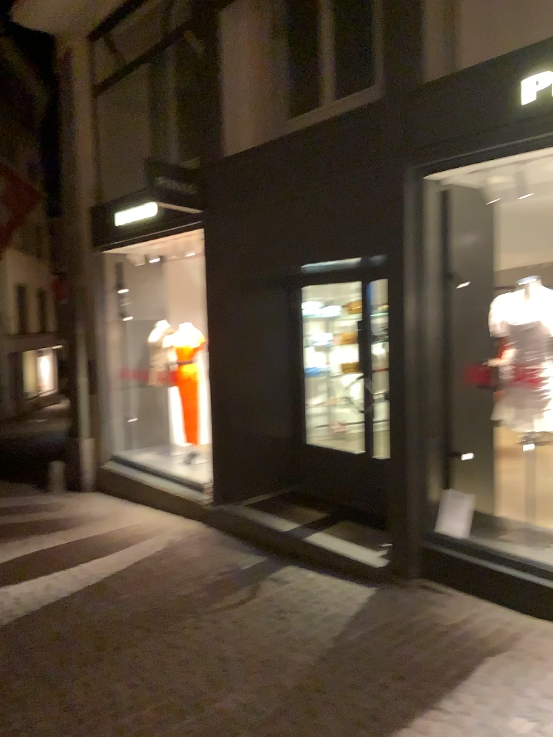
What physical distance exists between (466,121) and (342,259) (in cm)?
138

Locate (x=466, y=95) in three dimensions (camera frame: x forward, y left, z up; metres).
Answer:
(3.78, -1.18, 1.63)

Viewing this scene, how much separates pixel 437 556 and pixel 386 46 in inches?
138

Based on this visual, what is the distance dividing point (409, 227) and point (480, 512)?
2.03m

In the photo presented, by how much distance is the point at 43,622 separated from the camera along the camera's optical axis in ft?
13.2

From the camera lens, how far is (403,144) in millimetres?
4199

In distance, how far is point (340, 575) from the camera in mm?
4387

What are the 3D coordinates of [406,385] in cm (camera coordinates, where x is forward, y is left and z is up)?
(419, -89, -17)

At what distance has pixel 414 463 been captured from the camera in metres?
4.22

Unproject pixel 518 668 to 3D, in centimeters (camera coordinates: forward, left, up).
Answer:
(301, -119, -151)

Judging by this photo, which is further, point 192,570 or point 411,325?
point 192,570

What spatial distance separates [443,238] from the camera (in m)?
4.22

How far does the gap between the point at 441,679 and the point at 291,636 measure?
3.07ft

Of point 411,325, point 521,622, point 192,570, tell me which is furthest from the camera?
point 192,570

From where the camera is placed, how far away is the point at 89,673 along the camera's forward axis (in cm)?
336

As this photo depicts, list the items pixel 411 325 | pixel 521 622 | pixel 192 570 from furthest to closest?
pixel 192 570, pixel 411 325, pixel 521 622

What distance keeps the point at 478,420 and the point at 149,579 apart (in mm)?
2690

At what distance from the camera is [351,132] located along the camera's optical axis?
4559 mm

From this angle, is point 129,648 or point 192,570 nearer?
point 129,648

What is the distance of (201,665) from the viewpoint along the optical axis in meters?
3.35

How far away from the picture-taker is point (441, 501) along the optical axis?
14.0 ft

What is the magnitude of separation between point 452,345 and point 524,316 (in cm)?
61

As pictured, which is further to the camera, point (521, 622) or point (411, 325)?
point (411, 325)
